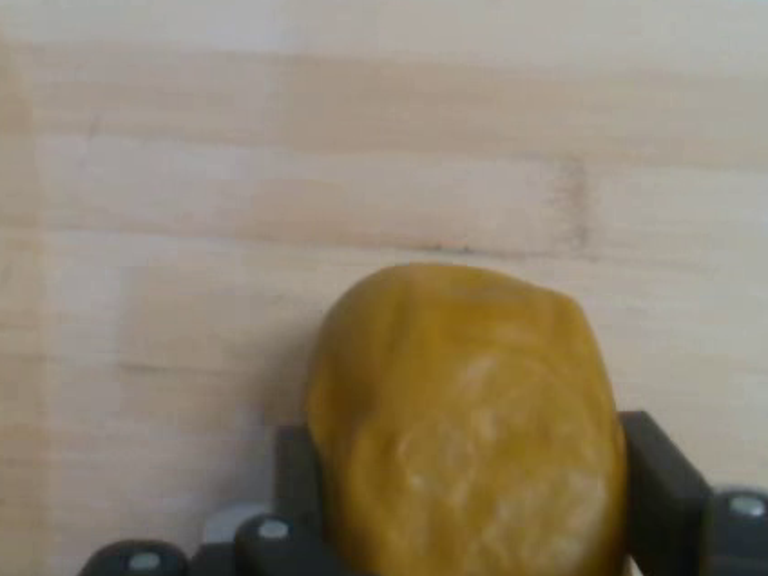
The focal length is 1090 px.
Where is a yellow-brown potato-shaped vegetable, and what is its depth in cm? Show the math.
Location: (464, 421)
Endpoints: (322, 465), (624, 447)
Apparent size = sqrt((624 - 322)^2 + (465 - 447)^2) = 303 px
Physical size: about 4.8 cm
Distance = focal length * physical size / apparent size = 1090 * 4.8 / 303 = 17.3 cm
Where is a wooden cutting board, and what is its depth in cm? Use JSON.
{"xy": [158, 167], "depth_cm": 26.1}
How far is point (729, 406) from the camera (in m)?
0.24
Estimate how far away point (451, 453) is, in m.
0.17
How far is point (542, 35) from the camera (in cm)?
26.9
